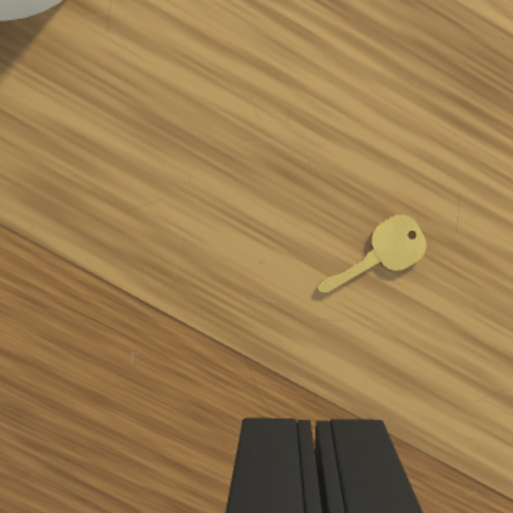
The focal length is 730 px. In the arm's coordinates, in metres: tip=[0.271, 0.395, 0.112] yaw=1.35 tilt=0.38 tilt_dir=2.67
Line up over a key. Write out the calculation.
Key: pixel (386, 250)
Spot straight below the gripper: (232, 349)
Error right in the picture ≈ 0.066 m
Error up in the picture ≈ 0.044 m
Picture right, in the arm's axes = (cos(yaw), sin(yaw)) = (cos(1.35), sin(1.35)) = (0.219, 0.976)
Picture up, in the arm's axes = (-sin(yaw), cos(yaw)) = (-0.976, 0.219)
Move = error right × picture right + error up × picture up = 0.066 × (0.219, 0.976) + 0.044 × (-0.976, 0.219) = (-0.028, 0.074) m
Goal = tip + move = (0.271, 0.395) + (-0.028, 0.074) = (0.243, 0.469) m
Length of the move = √((-0.028)² + 0.074²) = 0.079 m
Lined up before moving (within 0.02 m)? 0.079 ≥ 0.02, so no
